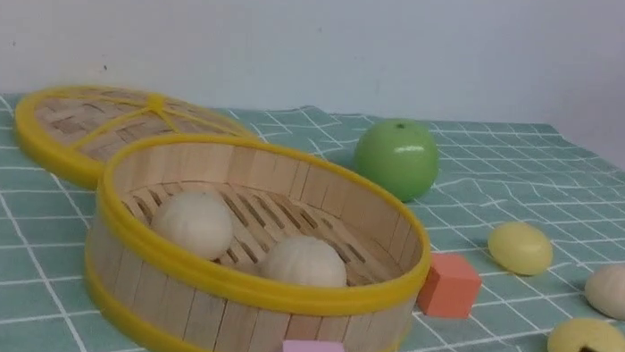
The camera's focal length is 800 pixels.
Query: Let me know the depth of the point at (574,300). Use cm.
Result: I'd estimate 65.1 cm.
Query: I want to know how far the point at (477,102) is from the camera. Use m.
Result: 1.099 m from the camera.
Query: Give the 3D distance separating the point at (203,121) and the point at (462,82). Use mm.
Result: Somewhere around 450 mm.
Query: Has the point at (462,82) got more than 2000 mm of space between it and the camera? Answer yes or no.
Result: No.
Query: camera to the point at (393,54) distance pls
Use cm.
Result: Estimated at 97.6 cm.
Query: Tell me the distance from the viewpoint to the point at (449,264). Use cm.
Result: Depth: 56.7 cm.
